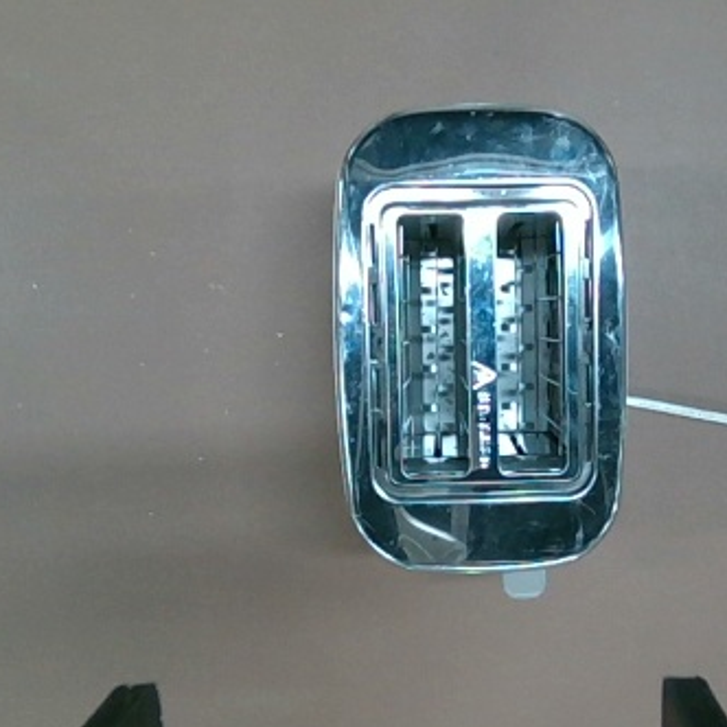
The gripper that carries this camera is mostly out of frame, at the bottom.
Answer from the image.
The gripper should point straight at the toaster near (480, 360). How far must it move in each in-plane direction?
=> right by 19 mm, then up by 40 mm
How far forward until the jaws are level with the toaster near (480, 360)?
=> 294 mm
